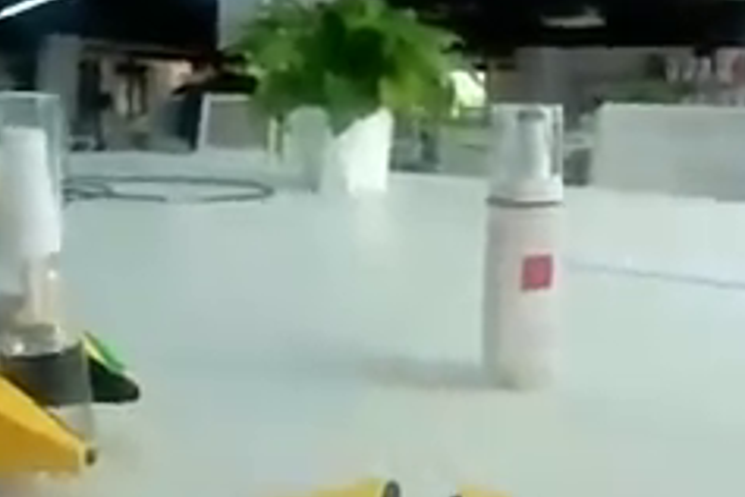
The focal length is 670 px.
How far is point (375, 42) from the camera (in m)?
0.925
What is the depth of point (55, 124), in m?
0.181
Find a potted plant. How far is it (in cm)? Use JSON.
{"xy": [337, 64], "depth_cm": 92.3}
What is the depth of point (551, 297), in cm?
28.8
